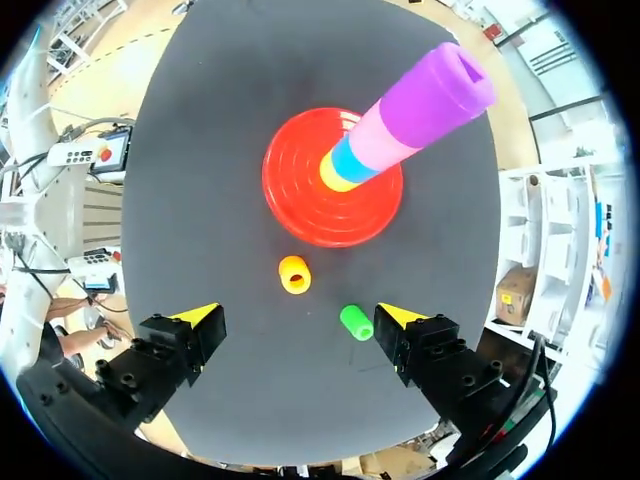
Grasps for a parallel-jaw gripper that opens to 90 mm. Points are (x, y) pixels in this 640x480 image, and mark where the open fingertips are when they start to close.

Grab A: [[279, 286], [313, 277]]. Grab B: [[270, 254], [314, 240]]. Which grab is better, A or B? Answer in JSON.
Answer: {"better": "A", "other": "slips"}

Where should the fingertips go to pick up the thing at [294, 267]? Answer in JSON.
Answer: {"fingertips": [[272, 278], [315, 264]]}

